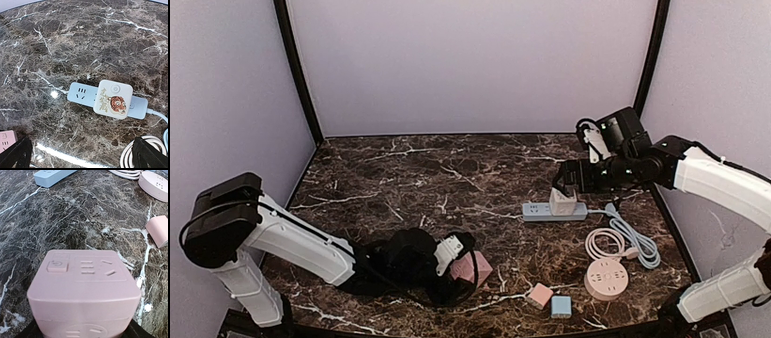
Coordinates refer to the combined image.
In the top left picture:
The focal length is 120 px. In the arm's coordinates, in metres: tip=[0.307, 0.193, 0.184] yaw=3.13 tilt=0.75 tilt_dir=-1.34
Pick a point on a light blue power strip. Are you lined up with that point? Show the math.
Light blue power strip: at (80, 94)
Spot straight below the gripper: (99, 128)
Offset right in the picture ≈ -0.038 m
Offset up in the picture ≈ 0.076 m
Picture right, in the arm's axes = (cos(yaw), sin(yaw)) = (cos(3.13), sin(3.13)) = (-1.000, 0.012)
Picture up, in the arm's axes = (-sin(yaw), cos(yaw)) = (-0.012, -1.000)
Move = offset right × picture right + offset up × picture up = -0.038 × (-1.000, 0.012) + 0.076 × (-0.012, -1.000) = (0.037, -0.076) m
Goal = tip + move = (0.307, 0.193) + (0.037, -0.076) = (0.344, 0.117) m
Length of the move = √(0.037² + (-0.076)²) = 0.085 m
Lined up (within 0.02 m)? 0.085 ≥ 0.02, so no
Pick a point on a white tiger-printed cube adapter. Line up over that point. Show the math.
White tiger-printed cube adapter: at (113, 99)
Spot straight below the gripper: (99, 128)
Offset right in the picture ≈ 0.031 m
Offset up in the picture ≈ 0.051 m
Picture right, in the arm's axes = (cos(yaw), sin(yaw)) = (cos(3.13), sin(3.13)) = (-1.000, 0.012)
Picture up, in the arm's axes = (-sin(yaw), cos(yaw)) = (-0.012, -1.000)
Move = offset right × picture right + offset up × picture up = 0.031 × (-1.000, 0.012) + 0.051 × (-0.012, -1.000) = (-0.032, -0.051) m
Goal = tip + move = (0.307, 0.193) + (-0.032, -0.051) = (0.275, 0.142) m
Length of the move = √((-0.032)² + (-0.051)²) = 0.060 m
Lined up before moving (within 0.02 m)? 0.060 ≥ 0.02, so no
